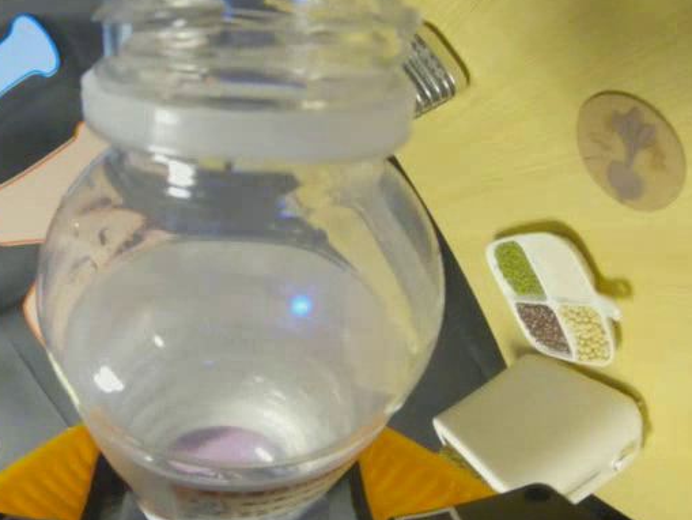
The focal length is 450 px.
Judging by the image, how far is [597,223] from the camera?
0.31 meters

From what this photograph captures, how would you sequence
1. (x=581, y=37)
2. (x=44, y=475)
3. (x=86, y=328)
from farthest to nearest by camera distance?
(x=581, y=37), (x=44, y=475), (x=86, y=328)

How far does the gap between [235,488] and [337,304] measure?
0.146 feet

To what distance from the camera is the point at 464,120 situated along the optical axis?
395 millimetres

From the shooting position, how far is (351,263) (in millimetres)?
66

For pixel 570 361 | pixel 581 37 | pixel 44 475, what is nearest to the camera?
pixel 44 475

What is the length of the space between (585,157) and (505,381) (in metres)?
0.29

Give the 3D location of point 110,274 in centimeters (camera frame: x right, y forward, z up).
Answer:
(-3.4, 5.9, -0.3)

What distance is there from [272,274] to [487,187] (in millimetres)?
404

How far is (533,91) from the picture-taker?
29.4cm

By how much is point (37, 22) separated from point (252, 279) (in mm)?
903

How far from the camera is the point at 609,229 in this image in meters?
0.30

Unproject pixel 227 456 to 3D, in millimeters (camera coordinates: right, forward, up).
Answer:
(-17, 65, -38)

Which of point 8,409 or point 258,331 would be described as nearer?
point 258,331

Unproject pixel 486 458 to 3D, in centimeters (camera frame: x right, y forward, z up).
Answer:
(14.2, 36.4, -20.7)

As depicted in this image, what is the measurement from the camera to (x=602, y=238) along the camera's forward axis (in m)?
0.32

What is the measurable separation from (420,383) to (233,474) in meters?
0.72

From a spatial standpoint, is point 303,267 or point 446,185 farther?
point 446,185

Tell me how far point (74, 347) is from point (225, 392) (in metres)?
0.03

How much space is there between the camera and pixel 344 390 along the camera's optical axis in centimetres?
6.9

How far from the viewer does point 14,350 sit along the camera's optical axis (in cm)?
63.0

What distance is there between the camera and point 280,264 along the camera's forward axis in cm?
6.2

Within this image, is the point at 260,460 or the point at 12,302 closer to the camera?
the point at 260,460
